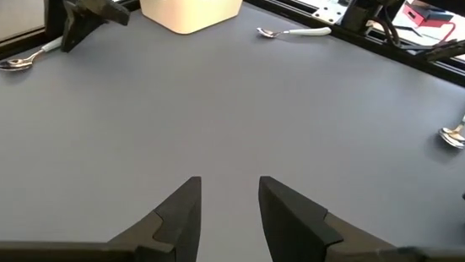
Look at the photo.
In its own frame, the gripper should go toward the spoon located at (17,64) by 10.2 inches to the left and 1.0 inches up.
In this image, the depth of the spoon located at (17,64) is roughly 14.2 inches.
